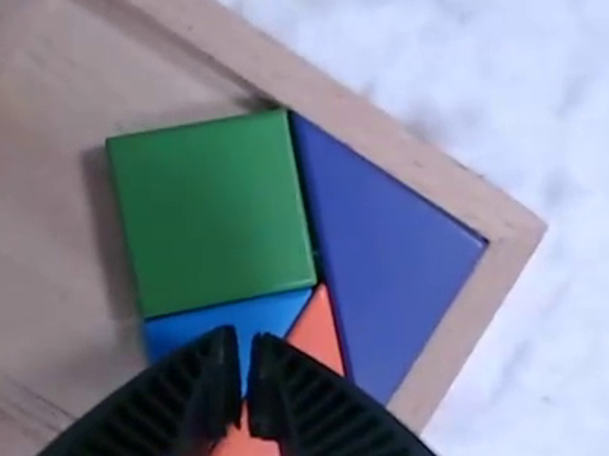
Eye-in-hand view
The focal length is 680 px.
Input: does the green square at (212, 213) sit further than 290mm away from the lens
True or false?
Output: false
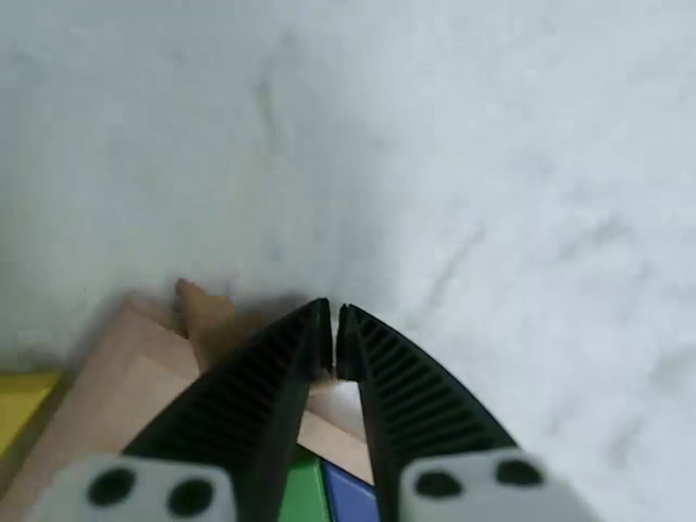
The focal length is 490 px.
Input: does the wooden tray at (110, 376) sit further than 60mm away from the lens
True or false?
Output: true
